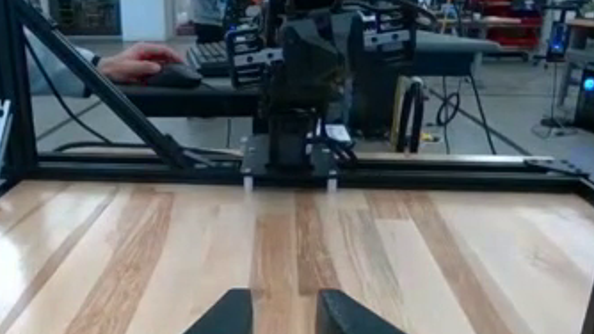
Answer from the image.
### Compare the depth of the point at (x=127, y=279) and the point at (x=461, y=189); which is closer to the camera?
the point at (x=127, y=279)

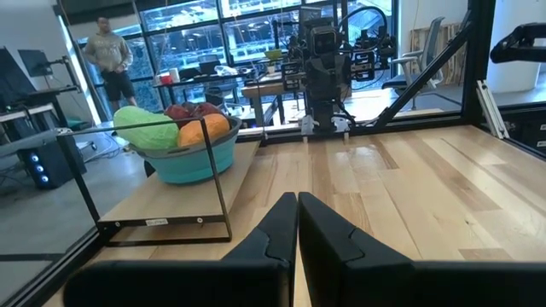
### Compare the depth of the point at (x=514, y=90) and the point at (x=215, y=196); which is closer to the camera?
the point at (x=215, y=196)

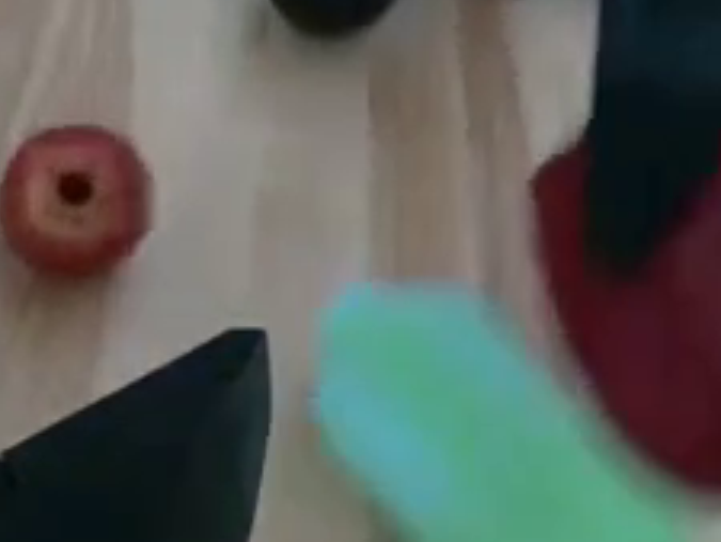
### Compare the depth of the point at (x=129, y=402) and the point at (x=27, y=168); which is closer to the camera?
the point at (x=129, y=402)

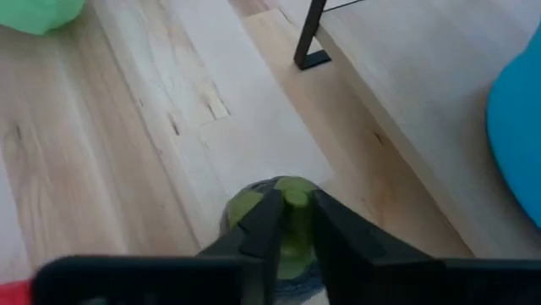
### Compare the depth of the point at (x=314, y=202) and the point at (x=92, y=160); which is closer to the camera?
the point at (x=314, y=202)

